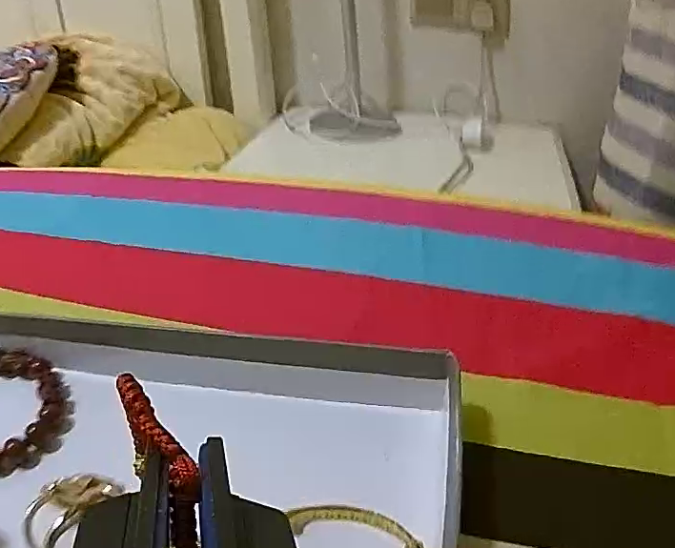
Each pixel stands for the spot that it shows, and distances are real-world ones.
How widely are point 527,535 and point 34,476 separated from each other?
19.8 cm

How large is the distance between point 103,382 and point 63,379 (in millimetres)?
21

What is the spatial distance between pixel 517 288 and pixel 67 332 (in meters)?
0.244

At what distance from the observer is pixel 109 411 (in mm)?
242

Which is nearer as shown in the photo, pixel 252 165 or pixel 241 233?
pixel 241 233

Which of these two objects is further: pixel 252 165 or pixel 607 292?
pixel 252 165

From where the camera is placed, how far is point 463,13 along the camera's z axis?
951mm

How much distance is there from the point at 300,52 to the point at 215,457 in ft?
3.492

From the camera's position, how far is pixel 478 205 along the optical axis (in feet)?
1.366

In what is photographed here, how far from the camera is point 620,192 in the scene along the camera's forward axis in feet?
2.323

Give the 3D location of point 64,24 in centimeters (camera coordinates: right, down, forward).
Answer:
(-55.3, -55.4, 108.7)

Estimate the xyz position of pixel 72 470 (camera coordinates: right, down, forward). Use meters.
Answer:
(-0.105, 0.080, 0.212)

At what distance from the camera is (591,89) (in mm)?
956

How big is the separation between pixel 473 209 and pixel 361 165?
0.459 meters

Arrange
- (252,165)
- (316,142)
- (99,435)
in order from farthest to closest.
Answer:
(316,142)
(252,165)
(99,435)

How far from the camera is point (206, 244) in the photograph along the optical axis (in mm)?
374

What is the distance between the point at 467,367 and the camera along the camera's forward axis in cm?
27.6

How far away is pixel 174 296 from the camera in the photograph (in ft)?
1.067

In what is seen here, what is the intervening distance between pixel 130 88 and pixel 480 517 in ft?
3.274

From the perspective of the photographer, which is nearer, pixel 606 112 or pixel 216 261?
pixel 216 261

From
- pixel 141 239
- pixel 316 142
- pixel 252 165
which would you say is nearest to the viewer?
pixel 141 239

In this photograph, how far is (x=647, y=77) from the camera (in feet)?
2.117

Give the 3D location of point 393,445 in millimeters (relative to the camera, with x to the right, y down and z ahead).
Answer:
(24, 67, 229)
